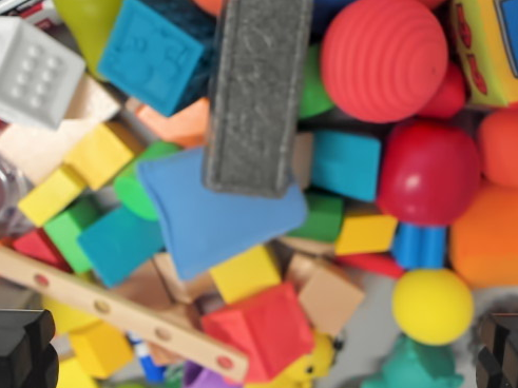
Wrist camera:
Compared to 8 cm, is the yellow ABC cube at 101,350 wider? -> No
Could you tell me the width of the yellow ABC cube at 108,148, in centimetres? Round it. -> Approx. 5 cm
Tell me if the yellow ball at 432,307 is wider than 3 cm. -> Yes
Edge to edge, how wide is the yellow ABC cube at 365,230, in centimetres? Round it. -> Approx. 4 cm
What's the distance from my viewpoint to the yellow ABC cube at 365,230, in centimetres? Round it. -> Approx. 40 cm
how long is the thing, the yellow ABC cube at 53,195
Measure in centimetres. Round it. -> Approx. 5 cm
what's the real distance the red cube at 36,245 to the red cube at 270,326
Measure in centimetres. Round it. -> Approx. 19 cm
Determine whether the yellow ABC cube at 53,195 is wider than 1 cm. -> Yes
